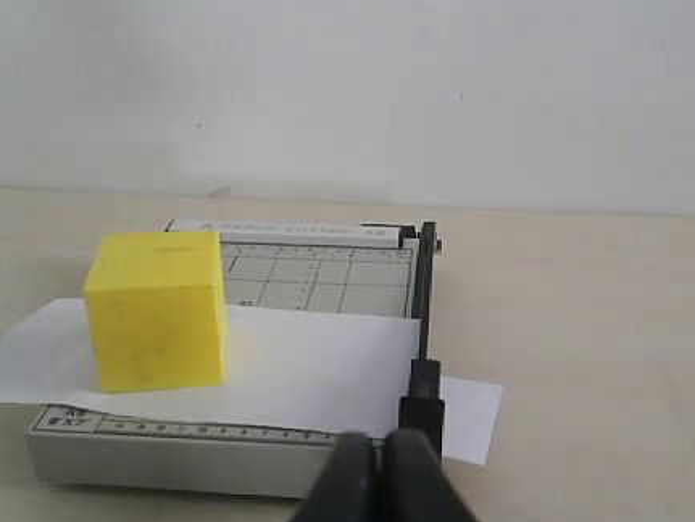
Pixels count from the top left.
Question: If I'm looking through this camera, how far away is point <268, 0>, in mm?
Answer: 628mm

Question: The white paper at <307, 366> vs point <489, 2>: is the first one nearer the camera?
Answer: yes

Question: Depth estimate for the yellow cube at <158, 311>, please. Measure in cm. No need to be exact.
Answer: 39cm

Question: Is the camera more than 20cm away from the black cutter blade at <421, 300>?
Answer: yes

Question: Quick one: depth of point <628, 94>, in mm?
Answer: 615mm

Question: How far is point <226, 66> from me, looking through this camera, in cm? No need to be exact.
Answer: 66cm

